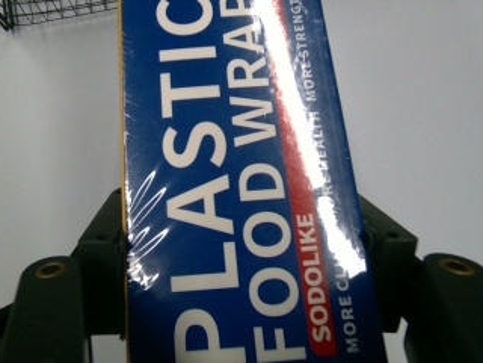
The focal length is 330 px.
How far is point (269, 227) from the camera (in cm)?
7.3
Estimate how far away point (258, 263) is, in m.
0.071
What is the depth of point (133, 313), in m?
0.070
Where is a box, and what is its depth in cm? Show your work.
Location: (237, 188)
Edges: (123, 182), (353, 180)
Span in the image = sqrt((353 - 123)**2 + (182 - 180)**2) = 230 px
Physical span ~ 5.4 cm
Depth = focal length * physical span / span in the image = 330 * 5.4 / 230 = 7.7 cm
